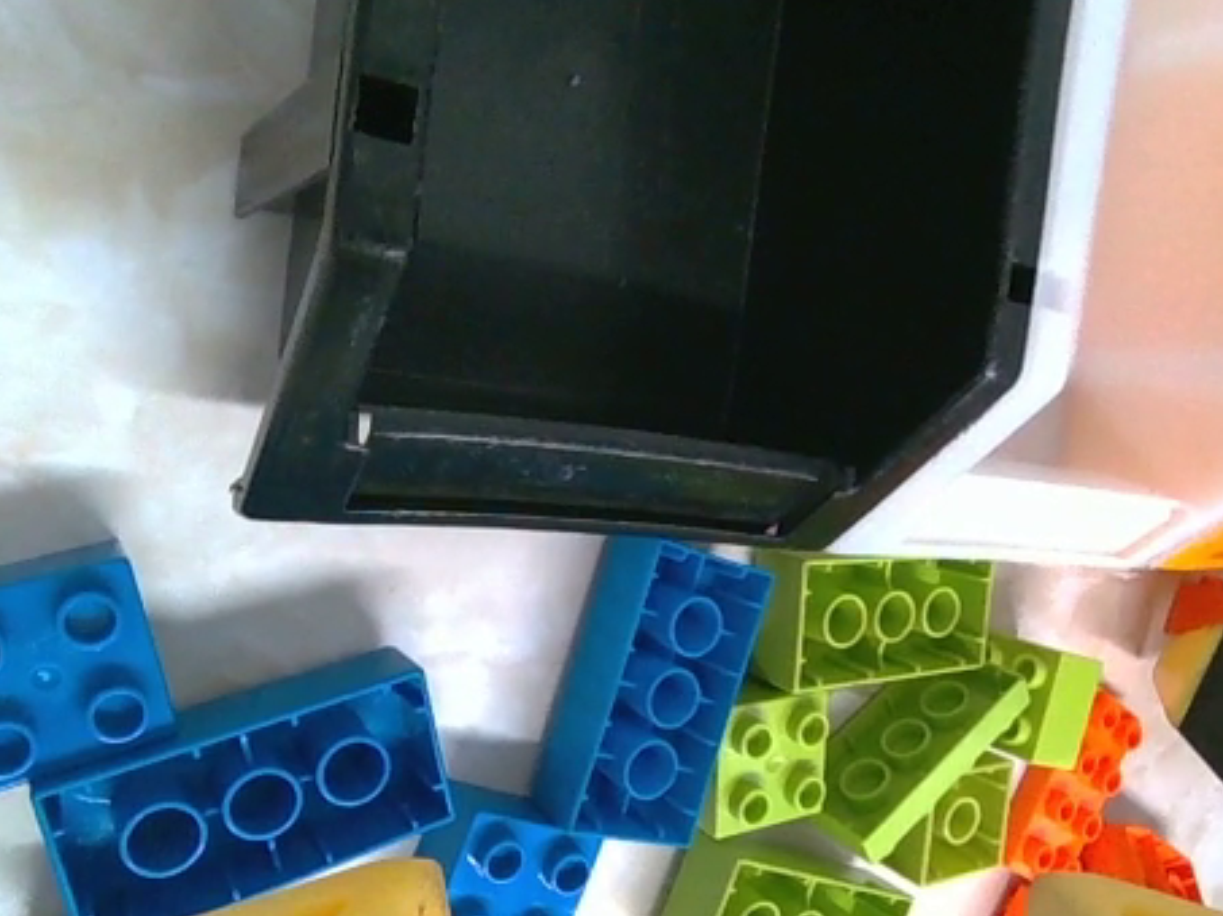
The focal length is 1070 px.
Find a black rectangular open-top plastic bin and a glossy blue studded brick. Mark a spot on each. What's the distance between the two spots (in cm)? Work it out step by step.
Black rectangular open-top plastic bin: at (654, 168), depth ~ 22.8 cm
Glossy blue studded brick: at (31, 655), depth ~ 16.3 cm
Difference across the image ~ 13.4 cm
Depth difference = 22.8 - 16.3 = 6.5 cm
Total distance = sqrt(difference across the image**2 + depth difference**2) = sqrt(13.4**2 + 6.5**2) = 14.9 cm
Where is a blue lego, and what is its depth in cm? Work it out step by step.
Pixel: (668, 630)
Edge pixels: (568, 668), (728, 717)
Apparent span = sqrt((728 - 568)**2 + (717 - 668)**2) = 167 px
Physical span ~ 3.7 cm
Depth = focal length * physical span / apparent span = 1070 * 3.7 / 167 = 23.7 cm
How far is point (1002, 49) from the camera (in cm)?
18.5
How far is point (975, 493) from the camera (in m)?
0.24
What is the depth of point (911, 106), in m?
0.20
